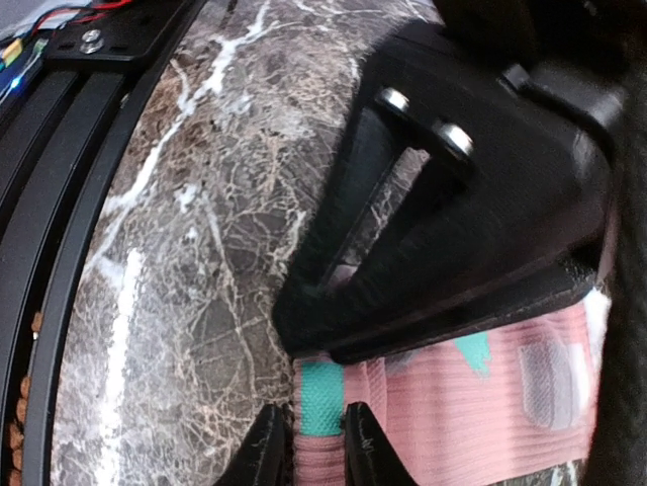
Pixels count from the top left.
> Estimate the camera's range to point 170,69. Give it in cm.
16.0 cm
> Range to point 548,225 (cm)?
4.1 cm
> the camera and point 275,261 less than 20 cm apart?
yes
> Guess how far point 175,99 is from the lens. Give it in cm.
15.0 cm
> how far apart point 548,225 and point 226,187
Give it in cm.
11.7 cm
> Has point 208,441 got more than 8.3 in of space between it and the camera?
no
